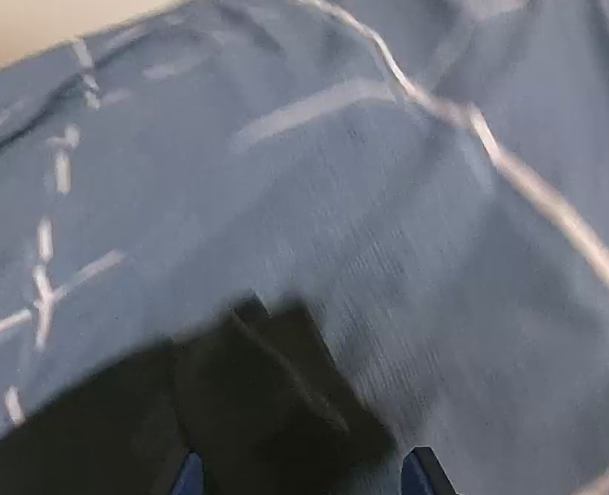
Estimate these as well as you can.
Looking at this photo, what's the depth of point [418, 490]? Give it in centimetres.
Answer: Its depth is about 9.3 centimetres.
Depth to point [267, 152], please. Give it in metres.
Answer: I'd say 0.296 metres.
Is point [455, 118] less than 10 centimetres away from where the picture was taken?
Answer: Nope
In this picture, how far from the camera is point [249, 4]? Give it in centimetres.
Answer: Roughly 57.3 centimetres.
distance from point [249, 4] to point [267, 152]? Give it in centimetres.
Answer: I'd say 39.7 centimetres.
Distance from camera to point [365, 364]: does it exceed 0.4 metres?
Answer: Nope
